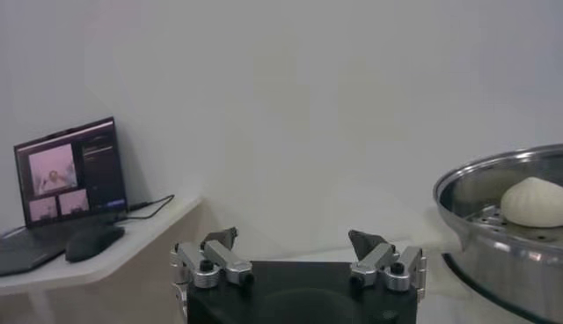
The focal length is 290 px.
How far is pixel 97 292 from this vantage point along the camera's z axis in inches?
35.77

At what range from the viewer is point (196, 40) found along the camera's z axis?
0.704 m

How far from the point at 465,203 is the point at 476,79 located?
33.0 centimetres

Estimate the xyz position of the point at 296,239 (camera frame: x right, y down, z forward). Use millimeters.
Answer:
(36, 194, 737)

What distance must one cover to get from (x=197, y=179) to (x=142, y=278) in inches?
14.63

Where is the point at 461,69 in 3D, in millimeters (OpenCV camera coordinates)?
(372, -194, 597)

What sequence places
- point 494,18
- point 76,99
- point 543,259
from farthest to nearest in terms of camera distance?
point 76,99 > point 494,18 > point 543,259

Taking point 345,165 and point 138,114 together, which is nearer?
point 345,165

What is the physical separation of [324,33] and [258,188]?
1.304ft

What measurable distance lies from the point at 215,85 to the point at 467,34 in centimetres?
56.1

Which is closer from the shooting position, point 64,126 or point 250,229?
point 250,229

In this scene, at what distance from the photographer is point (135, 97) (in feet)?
2.503

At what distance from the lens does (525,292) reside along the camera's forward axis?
0.238 metres

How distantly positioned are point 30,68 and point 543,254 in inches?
44.84

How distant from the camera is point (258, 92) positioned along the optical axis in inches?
27.35

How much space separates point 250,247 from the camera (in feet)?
2.524

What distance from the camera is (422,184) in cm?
65.4

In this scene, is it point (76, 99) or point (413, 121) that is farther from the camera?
point (76, 99)

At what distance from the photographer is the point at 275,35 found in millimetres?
663

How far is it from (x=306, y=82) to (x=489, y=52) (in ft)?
1.237

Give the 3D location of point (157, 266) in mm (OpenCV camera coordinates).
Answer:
(-369, 301, 843)

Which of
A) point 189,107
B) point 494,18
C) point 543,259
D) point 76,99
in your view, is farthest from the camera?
point 76,99

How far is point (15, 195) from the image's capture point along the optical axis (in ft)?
2.956
